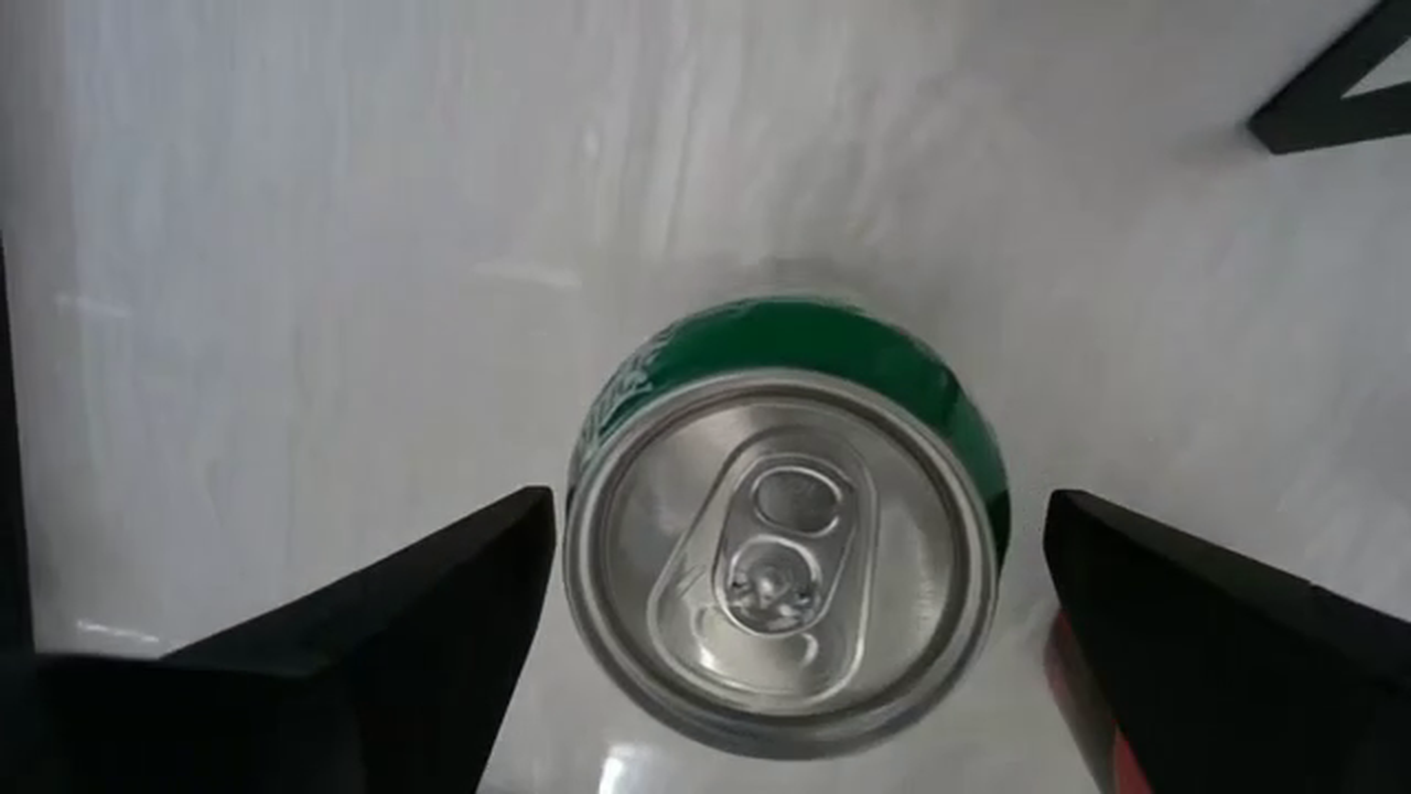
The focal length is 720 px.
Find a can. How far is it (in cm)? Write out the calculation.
Position in the image: (785, 541)
Edge pixels: (567, 528), (1006, 528)
Span in the image = 1006 - 567 = 439 px
True span ≈ 6.1 cm
Depth = focal length × true span / span in the image = 720 × 6.1 / 439 = 10.0 cm
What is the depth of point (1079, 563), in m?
0.095
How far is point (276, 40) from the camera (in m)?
0.206
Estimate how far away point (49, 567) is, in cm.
26.1
